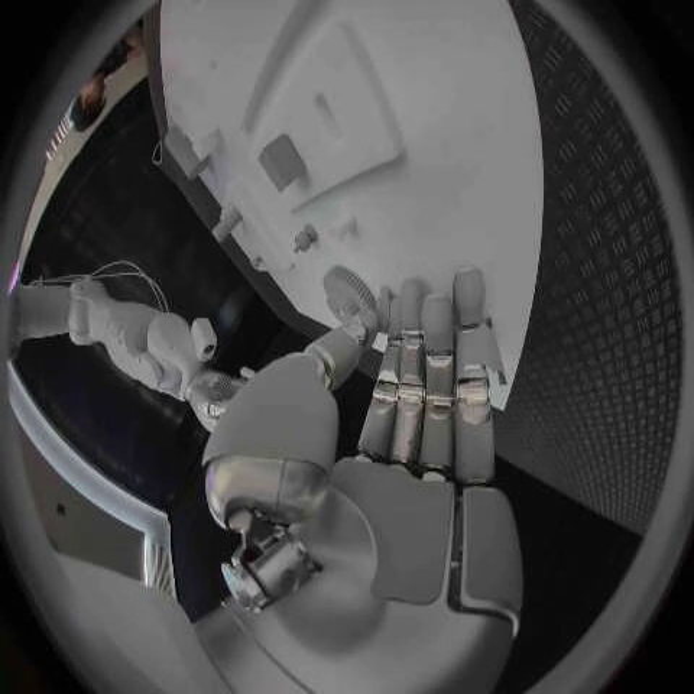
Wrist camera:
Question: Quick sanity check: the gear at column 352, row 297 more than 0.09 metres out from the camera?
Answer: yep

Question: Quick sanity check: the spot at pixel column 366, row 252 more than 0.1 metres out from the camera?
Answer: yep

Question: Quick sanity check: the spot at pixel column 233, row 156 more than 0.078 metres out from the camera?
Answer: yep

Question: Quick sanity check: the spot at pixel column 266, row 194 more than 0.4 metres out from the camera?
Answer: nope

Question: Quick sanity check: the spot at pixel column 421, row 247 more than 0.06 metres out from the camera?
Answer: yep

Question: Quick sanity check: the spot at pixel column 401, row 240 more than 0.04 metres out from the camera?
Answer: yep

